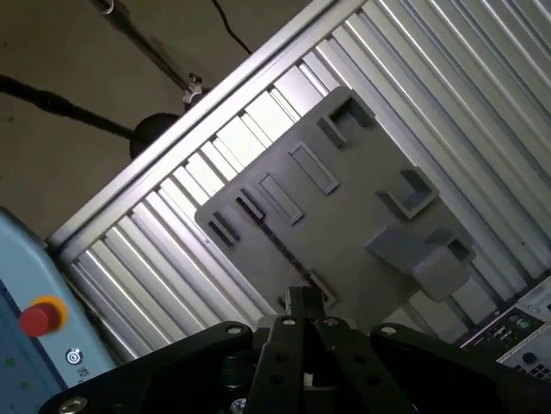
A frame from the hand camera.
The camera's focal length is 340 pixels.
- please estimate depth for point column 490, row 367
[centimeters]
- 9.0 centimeters
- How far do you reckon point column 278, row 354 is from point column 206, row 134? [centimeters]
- 29.6 centimeters
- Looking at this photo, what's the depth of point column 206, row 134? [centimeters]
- 35.4 centimeters
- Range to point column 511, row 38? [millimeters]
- 344 millimeters
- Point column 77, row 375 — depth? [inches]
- 13.1 inches
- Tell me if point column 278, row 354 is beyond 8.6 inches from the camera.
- no
